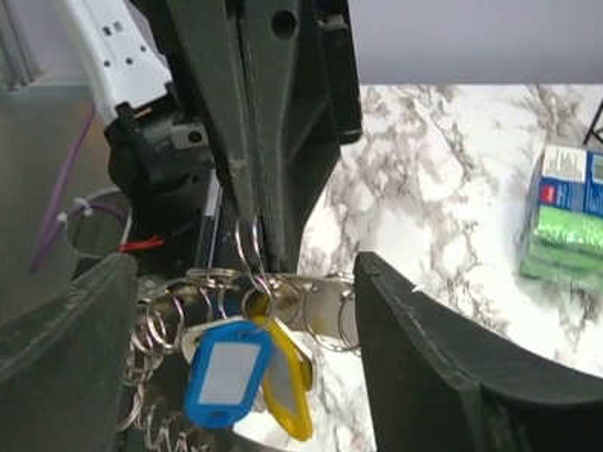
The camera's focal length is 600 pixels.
1. After a horizontal flip of this photo, the green sponge pack would be on which side of the gripper: right or left?
left
2. In a depth map from this camera where larger values mean farther, would the green sponge pack have a larger value than the yellow key seen at (285, 394)?
yes
3. Pulled directly away from the camera, would the blue tag seen at (230, 360) lead the way ahead of the green sponge pack?
no
4. An instruction says 'move ___ from the green sponge pack to reach the yellow key seen at (285, 394)' in the camera's view. Which word would make it wrong, right or left?
right
5. Sweeping your gaze up the frame from its lower edge, which would you notice first, the blue tag seen at (230, 360) or the green sponge pack?
the blue tag
